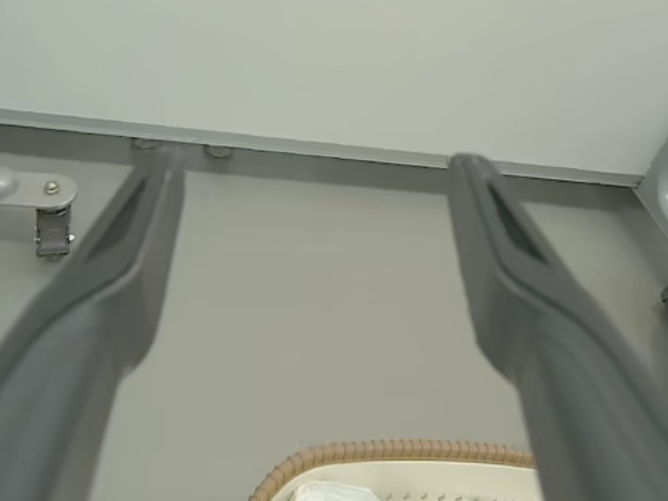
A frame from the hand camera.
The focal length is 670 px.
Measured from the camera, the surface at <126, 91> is 0.694 m away.
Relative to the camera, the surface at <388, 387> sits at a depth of 0.667 m.
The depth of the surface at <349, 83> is 0.723 m.
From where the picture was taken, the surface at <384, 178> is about 0.877 m away.
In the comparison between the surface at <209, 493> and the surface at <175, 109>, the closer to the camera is the surface at <209, 493>.
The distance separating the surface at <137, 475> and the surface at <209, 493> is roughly 0.059 m.
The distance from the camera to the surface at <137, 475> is 0.558 m.
